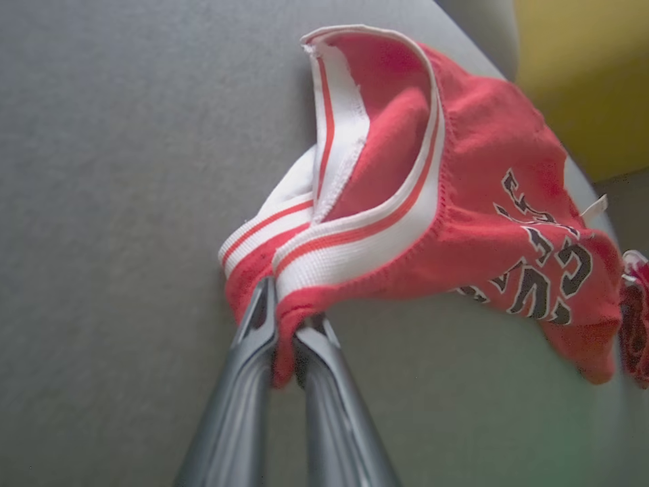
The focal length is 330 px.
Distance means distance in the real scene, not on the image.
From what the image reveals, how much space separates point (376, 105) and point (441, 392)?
16.6 centimetres

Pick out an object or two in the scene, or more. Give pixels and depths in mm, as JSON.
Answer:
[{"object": "garment", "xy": [458, 202], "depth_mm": 175}]

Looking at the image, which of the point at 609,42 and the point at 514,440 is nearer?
the point at 514,440

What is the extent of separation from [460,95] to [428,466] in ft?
0.708

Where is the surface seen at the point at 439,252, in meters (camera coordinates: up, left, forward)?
(-0.004, -0.048, 0.147)

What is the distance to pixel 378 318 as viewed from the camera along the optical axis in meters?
0.180

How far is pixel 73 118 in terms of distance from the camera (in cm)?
10.8

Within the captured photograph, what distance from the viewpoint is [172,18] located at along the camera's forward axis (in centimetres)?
14.2

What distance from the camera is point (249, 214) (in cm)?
14.5

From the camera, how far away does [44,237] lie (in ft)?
0.317

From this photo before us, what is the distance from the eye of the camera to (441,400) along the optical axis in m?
0.204

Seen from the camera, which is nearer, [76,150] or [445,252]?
[76,150]

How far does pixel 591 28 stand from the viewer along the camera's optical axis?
0.598 metres

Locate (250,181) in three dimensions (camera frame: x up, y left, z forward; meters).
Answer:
(0.029, 0.034, 0.148)

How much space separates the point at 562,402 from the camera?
0.997 feet

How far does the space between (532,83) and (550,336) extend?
55.6cm

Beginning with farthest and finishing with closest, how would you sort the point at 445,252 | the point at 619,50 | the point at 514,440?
the point at 619,50 > the point at 514,440 > the point at 445,252

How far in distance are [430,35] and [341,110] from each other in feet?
0.652
